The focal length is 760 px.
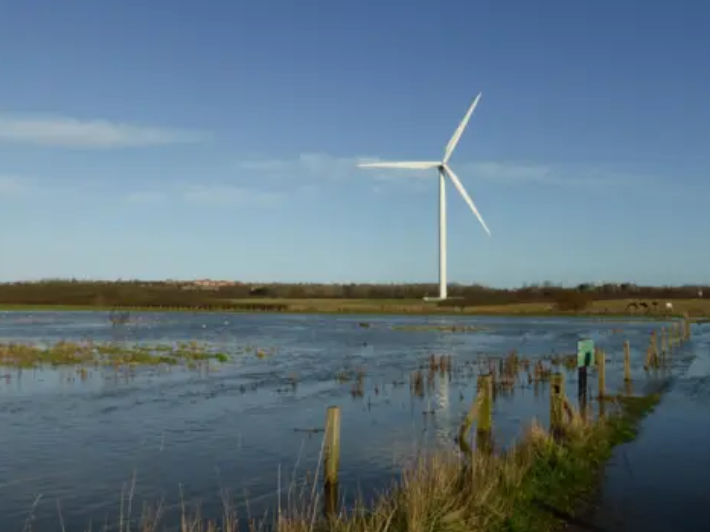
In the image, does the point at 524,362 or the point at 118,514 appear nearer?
the point at 118,514

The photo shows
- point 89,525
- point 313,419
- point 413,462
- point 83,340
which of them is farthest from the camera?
point 83,340

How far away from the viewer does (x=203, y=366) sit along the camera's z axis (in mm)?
41732

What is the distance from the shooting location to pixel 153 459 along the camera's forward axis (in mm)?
19280

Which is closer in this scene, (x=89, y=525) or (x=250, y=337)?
(x=89, y=525)

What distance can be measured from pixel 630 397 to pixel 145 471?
58.0 ft

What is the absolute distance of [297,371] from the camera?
40011 millimetres

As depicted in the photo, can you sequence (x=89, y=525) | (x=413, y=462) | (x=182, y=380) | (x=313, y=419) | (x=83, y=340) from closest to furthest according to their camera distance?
(x=89, y=525) < (x=413, y=462) < (x=313, y=419) < (x=182, y=380) < (x=83, y=340)

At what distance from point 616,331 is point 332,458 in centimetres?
6993

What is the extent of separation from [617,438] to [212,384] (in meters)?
20.1

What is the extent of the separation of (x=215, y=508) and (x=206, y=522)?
0.96 meters

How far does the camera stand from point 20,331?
7164cm

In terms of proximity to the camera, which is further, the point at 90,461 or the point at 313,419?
the point at 313,419

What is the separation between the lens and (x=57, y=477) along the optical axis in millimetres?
17526

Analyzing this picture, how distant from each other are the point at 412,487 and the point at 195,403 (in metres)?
19.3

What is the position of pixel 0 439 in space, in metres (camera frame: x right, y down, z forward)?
(-9.79, 4.80, 21.80)

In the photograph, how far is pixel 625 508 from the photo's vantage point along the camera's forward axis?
12.5 metres

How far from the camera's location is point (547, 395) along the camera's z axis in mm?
29316

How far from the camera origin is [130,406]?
2806 centimetres

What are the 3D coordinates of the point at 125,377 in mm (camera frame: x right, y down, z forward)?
(-10643, 5170, 36240)

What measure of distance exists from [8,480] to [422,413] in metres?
13.0

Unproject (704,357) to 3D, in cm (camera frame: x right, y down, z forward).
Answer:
(2151, 565, 4613)

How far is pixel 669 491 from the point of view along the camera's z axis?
13.8 metres
